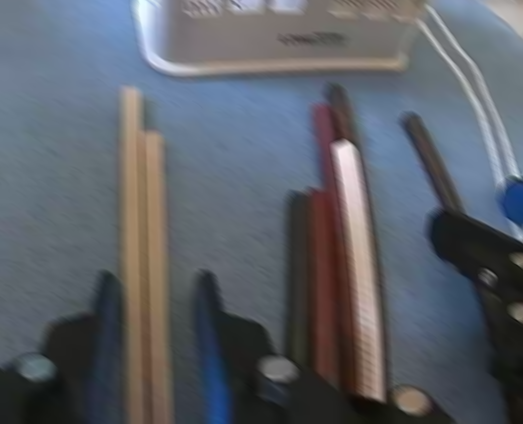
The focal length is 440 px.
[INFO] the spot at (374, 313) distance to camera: 0.14 metres
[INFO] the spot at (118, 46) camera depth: 0.17 metres
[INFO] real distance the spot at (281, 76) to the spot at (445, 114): 0.08 metres
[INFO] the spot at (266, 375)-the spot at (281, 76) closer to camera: the spot at (266, 375)
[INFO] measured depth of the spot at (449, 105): 0.20 metres
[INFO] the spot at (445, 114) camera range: 0.20 metres
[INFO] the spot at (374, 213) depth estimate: 0.16 metres
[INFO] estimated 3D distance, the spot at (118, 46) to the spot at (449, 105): 0.16 metres
